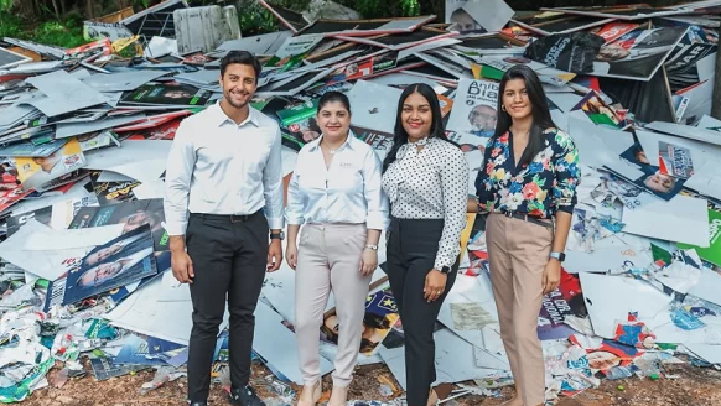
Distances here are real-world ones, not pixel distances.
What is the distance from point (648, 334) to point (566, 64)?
2714 millimetres

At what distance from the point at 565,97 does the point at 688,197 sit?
1.30 m

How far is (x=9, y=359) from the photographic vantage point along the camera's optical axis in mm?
2948

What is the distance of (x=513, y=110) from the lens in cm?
226

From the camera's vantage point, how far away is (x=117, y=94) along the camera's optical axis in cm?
475

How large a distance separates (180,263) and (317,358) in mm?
693

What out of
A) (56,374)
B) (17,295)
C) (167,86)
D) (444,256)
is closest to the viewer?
(444,256)

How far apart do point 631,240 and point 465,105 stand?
1.56 m

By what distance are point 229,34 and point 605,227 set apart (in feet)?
18.1

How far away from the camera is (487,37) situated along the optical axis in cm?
578

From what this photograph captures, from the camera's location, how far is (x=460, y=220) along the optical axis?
2264mm

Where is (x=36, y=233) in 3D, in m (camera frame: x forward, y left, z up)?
(3.83, 1.94, -0.18)

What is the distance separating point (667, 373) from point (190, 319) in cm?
225

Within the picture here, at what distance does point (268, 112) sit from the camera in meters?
4.73

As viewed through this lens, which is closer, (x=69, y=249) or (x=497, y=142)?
(x=497, y=142)

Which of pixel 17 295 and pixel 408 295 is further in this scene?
pixel 17 295

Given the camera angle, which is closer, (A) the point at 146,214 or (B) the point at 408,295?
(B) the point at 408,295

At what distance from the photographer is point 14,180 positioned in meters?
4.21

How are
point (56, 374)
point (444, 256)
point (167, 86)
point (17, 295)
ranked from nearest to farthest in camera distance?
point (444, 256)
point (56, 374)
point (17, 295)
point (167, 86)

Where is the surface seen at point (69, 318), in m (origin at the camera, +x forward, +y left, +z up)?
(3.29, 1.49, -0.59)

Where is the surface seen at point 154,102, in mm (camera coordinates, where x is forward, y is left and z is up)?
(4673, 1520, 745)

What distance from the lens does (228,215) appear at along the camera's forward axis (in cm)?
238

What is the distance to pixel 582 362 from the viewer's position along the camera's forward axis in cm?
293
